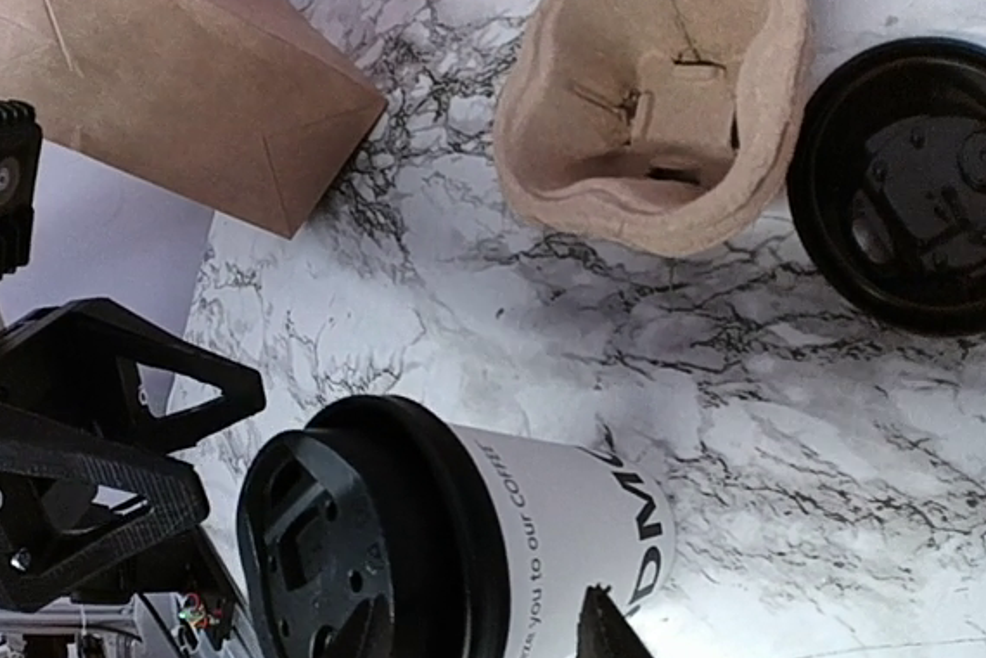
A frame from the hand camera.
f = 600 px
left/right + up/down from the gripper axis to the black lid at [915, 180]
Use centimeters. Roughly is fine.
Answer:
13 centimeters to the right and 6 centimeters up
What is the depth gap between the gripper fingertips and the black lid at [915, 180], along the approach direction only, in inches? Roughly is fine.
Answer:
3 inches
